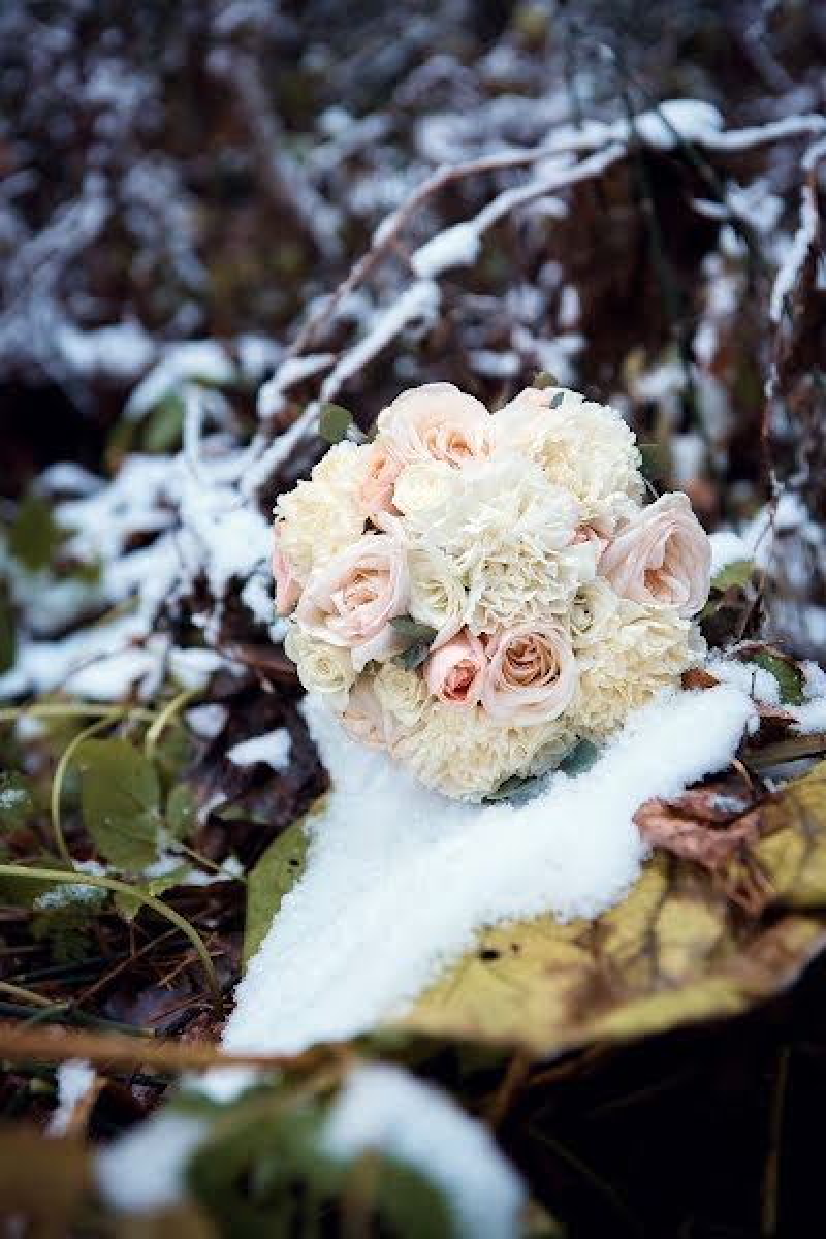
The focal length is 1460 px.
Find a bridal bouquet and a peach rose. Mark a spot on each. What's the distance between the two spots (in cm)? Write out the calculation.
Bridal bouquet: pixel (486, 585), depth ≈ 66.4 cm
Peach rose: pixel (360, 599), depth ≈ 67.1 cm
Gap across the image ≈ 5.8 cm
Depth gap = 67.1 − 66.4 = 0.7 cm
Distance = √(gap across the image² + depth gap²) = √(5.8² + 0.7²) = 5.8 cm
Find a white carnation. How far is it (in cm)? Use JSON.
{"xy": [478, 750], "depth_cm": 67.5}
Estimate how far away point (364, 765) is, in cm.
80.0
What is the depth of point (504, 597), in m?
0.662
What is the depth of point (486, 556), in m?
0.662
